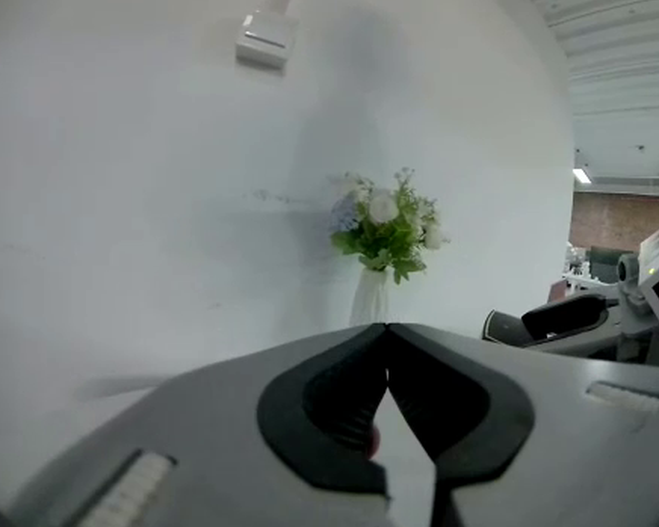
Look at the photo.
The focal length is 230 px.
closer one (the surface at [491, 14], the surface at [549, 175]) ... The surface at [491, 14]
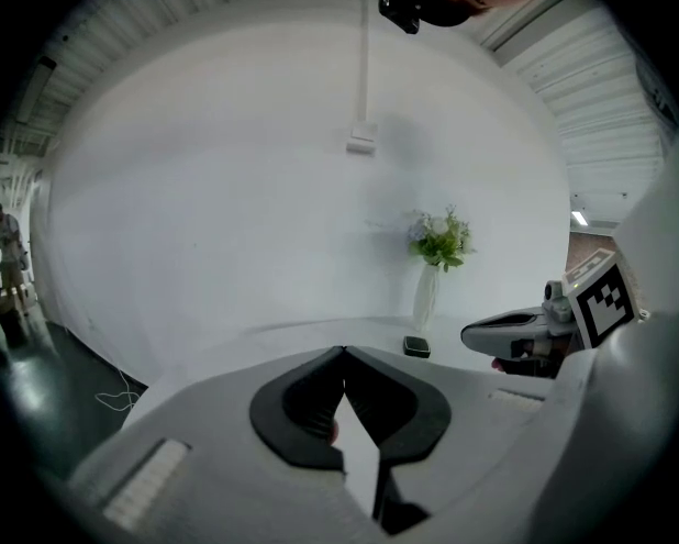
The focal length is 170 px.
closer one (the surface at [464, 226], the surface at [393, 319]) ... The surface at [464, 226]
